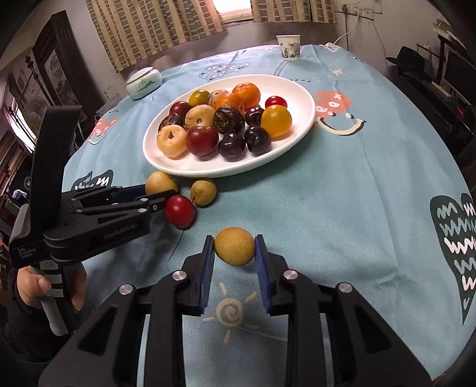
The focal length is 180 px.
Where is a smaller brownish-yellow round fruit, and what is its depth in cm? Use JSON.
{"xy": [234, 246], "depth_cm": 10.3}
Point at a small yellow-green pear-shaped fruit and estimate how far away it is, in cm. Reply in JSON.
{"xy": [203, 192], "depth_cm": 18.0}
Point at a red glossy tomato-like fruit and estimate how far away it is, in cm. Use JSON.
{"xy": [179, 211], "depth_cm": 17.0}
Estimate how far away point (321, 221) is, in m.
0.150
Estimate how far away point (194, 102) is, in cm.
27.7
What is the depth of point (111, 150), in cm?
33.5
